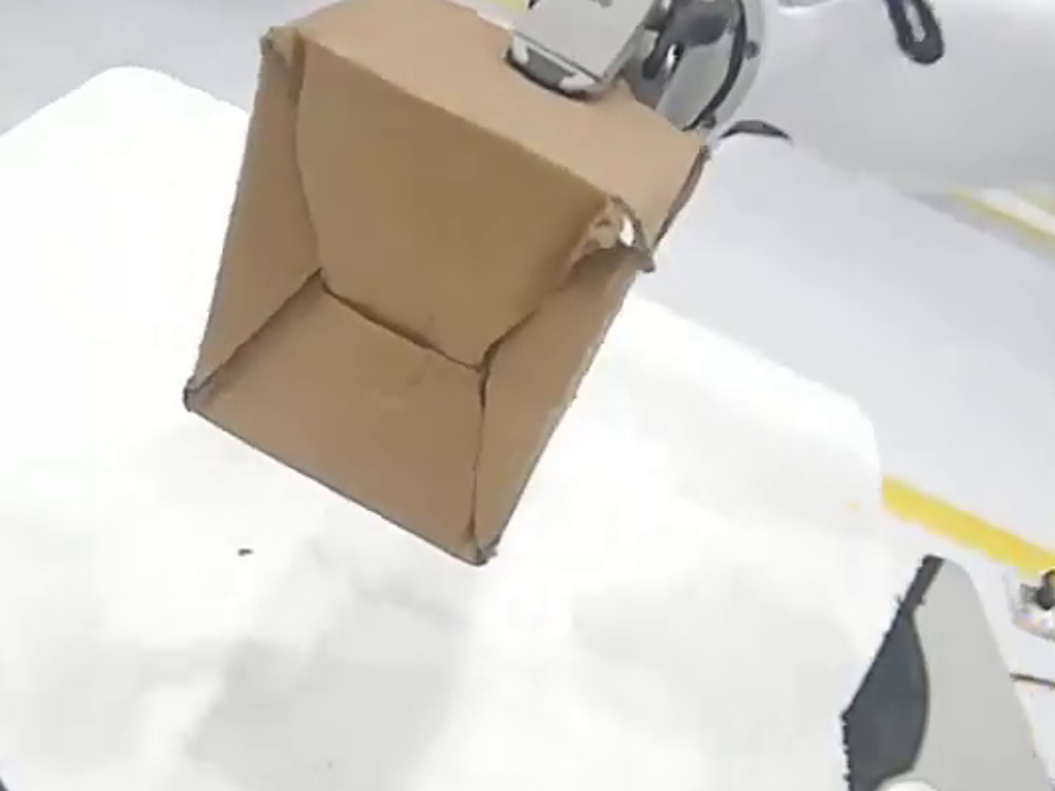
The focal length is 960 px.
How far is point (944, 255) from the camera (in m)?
2.47
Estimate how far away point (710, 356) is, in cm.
65.1
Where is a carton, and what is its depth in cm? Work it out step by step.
Location: (418, 291)
Opposite edges: (284, 466), (508, 63)
Size in pixels = √((508 - 284)² + (466 - 63)²) = 461 px
Actual size ≈ 9.4 cm
Depth = focal length × actual size / size in pixels = 960 × 9.4 / 461 = 19.6 cm
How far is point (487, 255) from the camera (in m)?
0.17
